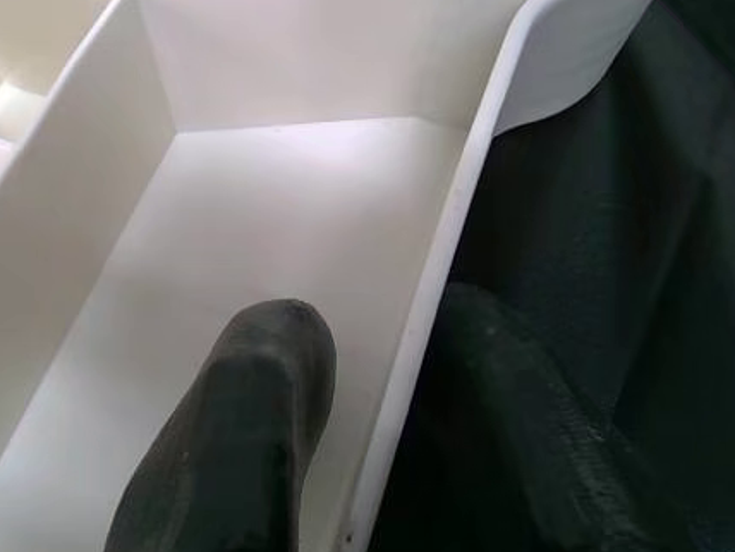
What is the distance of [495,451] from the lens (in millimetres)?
68

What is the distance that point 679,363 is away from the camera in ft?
0.424

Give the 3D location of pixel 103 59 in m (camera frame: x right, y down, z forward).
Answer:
(-0.046, -0.037, 0.116)

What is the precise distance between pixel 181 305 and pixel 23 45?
65mm

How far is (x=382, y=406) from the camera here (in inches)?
2.81

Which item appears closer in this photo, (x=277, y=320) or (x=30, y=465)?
(x=277, y=320)

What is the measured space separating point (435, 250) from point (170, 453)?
1.47 inches

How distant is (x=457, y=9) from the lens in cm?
12.1

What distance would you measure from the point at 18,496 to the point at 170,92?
0.081m

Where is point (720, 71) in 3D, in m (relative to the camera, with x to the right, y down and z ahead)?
(0.078, -0.045, 0.160)

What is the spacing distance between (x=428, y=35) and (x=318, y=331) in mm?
61

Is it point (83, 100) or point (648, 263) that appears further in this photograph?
point (648, 263)

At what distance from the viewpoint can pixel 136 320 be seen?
0.416 feet

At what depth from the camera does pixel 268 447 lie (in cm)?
6.3

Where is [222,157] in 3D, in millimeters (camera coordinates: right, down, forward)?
(-31, -25, 145)

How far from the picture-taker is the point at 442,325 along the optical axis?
0.083 metres

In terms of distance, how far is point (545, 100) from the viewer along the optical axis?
14.5 centimetres

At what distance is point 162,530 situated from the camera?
5.8 cm

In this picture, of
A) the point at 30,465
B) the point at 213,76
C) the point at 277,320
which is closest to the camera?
the point at 277,320

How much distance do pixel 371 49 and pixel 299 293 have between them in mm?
48

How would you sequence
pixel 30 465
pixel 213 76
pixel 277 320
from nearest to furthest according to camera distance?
1. pixel 277 320
2. pixel 30 465
3. pixel 213 76

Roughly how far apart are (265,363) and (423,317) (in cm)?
1.8
